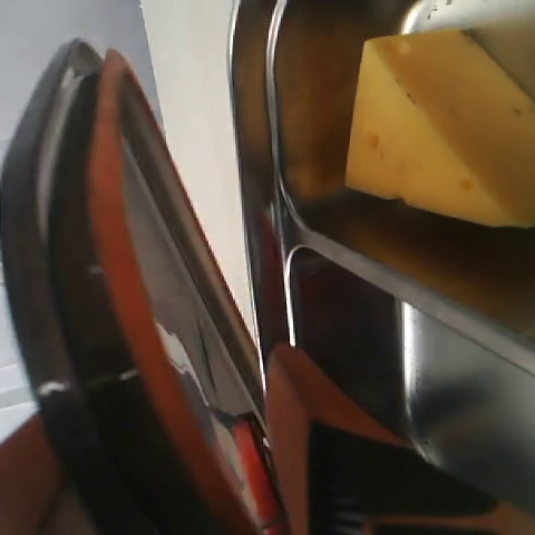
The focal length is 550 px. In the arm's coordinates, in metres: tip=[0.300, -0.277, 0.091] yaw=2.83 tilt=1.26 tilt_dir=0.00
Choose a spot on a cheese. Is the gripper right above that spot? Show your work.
Cheese: at (449, 138)
Where the gripper would land: (434, 324)
Offset right in the image ≈ -0.029 m, ignoring height (the point only appears right of the landing spot because of the viewpoint)
Offset up in the image ≈ 0.034 m
Image right, in the arm's axes = (cos(yaw), sin(yaw)) = (cos(2.83), sin(2.83)) = (-0.952, 0.307)
Image up, in the arm's axes = (-sin(yaw), cos(yaw)) = (-0.307, -0.952)
Move = offset right * image right + offset up * image up = -0.029 * (-0.952, 0.307) + 0.034 * (-0.307, -0.952) = (0.017, -0.041) m
Target = tip + move = (0.300, -0.277) + (0.017, -0.041) = (0.317, -0.318) m
Length of the move = sqrt(0.017^2 + (-0.041)^2) = 0.044 m
Lined up (within 0.02 m)? 0.044 >= 0.02, so no
